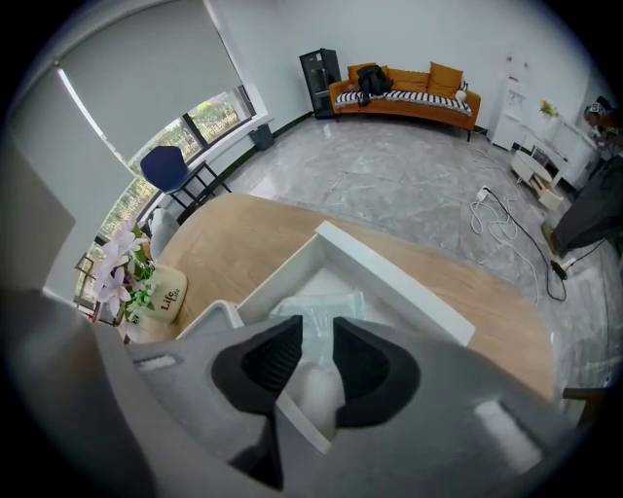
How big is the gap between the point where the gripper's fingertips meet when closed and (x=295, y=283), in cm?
7.0

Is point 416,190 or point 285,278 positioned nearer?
point 285,278

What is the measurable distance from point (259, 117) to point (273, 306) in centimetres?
257.8

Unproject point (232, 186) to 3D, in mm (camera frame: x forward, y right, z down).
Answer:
(1508, -957, -674)

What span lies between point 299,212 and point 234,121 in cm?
252.3

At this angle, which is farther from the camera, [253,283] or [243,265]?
[243,265]

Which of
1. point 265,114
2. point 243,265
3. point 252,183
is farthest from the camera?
point 265,114

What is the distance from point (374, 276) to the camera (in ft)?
0.441

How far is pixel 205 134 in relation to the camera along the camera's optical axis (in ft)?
4.686

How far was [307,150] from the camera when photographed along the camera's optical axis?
145.4 cm

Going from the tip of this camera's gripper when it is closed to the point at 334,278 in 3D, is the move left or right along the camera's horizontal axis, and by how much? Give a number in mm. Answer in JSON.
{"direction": "right", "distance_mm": 33}

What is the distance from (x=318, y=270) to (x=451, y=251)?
2.549 ft

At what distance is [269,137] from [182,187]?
4.613 feet

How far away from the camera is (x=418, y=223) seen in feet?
2.294

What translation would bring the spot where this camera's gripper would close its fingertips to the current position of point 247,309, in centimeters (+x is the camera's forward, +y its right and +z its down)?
(3.4, -6.4, 1.7)

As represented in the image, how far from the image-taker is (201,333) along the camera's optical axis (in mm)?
116

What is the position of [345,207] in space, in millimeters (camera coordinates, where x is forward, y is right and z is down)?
(884, 191, -227)

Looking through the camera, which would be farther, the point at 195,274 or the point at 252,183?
the point at 252,183

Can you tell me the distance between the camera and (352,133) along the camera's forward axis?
4.726ft

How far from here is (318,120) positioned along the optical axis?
204.3 centimetres

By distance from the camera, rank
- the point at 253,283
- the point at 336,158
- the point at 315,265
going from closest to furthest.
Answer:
the point at 315,265, the point at 253,283, the point at 336,158

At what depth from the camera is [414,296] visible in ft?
0.369

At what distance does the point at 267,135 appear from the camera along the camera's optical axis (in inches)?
67.43

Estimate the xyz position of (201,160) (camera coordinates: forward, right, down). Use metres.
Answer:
(1.329, -1.318, -0.976)

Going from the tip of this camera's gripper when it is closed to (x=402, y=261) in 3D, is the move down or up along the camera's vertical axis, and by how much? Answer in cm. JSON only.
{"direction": "up", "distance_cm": 2.9}

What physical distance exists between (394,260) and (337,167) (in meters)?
1.153

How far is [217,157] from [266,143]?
69.2 centimetres
